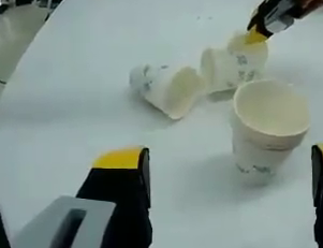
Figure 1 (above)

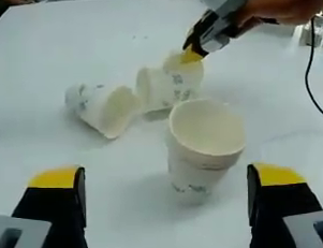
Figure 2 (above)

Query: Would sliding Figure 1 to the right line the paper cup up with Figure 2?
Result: no
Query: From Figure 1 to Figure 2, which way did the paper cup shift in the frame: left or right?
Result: left
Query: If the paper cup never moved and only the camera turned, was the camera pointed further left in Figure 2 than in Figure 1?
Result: no
